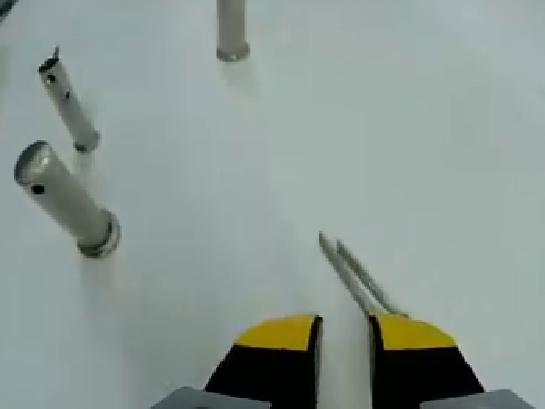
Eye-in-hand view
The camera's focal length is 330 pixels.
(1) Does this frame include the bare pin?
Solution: Yep
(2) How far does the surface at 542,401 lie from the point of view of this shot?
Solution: Roughly 0.106 m
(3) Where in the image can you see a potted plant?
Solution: No potted plant in this image
